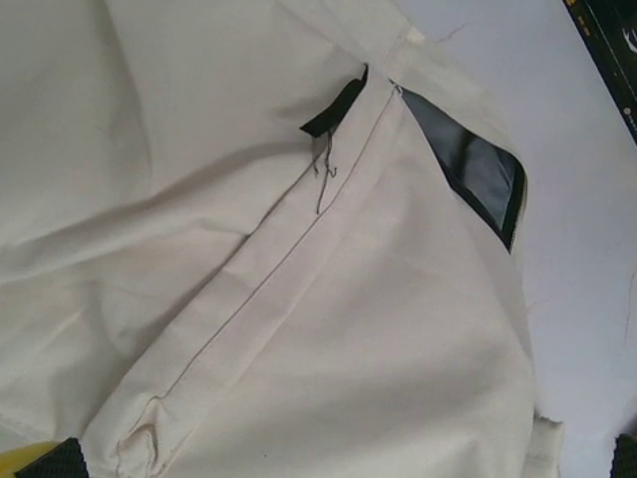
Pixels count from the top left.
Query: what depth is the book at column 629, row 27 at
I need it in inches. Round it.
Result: 19 inches
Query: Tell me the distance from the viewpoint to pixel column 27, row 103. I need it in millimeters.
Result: 260 millimeters
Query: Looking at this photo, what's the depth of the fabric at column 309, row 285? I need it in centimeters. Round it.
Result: 27 centimeters
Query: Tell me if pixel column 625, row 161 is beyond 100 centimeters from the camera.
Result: no
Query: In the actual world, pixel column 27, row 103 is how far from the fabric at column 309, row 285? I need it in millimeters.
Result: 160 millimeters
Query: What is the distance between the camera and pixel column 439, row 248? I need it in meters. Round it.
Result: 0.30 meters
